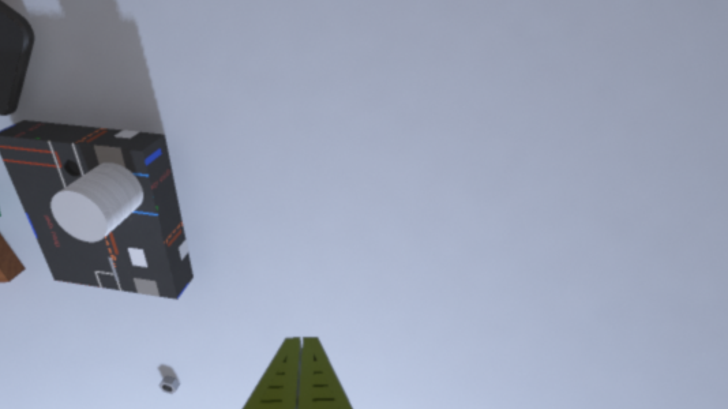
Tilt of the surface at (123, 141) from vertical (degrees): 1
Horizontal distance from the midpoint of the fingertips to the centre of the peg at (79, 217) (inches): 6.4
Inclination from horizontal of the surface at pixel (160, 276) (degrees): 0
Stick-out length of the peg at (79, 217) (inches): 1.5
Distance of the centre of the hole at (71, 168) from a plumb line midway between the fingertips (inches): 7.5
